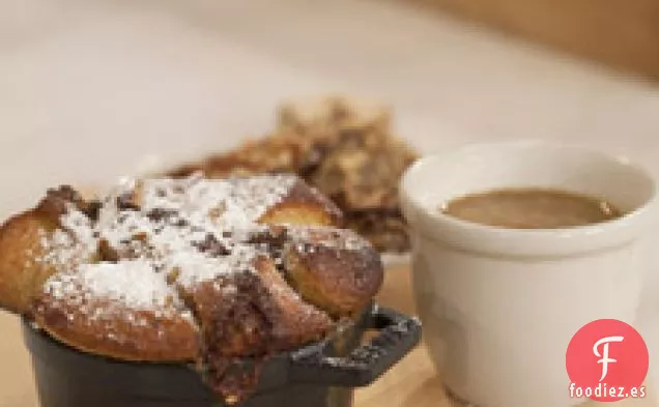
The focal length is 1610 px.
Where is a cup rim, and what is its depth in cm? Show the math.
Position in the image: (525, 235)
Edges: (401, 206), (650, 216)
Span in pixels = √((650 - 401)² + (216 - 206)²) = 249 px
Actual span ≈ 7.9 cm
Depth = focal length × actual span / span in pixels = 1610 × 7.9 / 249 = 51.1 cm
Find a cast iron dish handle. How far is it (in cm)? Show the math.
Position in the image: (361, 356)
Edges: (292, 381), (420, 327)
Span in pixels = √((420 - 292)² + (381 - 327)²) = 139 px
Actual span ≈ 4.0 cm
Depth = focal length × actual span / span in pixels = 1610 × 4.0 / 139 = 46.3 cm
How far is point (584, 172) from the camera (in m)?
0.56
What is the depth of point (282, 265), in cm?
48.4
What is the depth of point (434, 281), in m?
0.53
